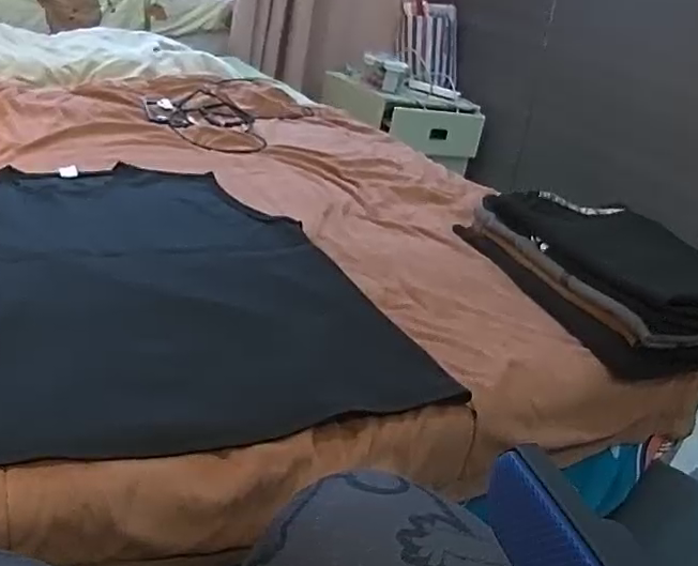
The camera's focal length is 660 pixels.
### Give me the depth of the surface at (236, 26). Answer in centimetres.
193.7 cm

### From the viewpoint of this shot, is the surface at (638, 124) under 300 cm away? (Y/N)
Y

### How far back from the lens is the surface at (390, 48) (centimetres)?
216.4 cm

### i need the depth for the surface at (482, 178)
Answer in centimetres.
214.3 cm

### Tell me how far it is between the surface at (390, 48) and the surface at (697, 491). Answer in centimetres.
183.8 cm

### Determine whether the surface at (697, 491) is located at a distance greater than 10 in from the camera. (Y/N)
Y

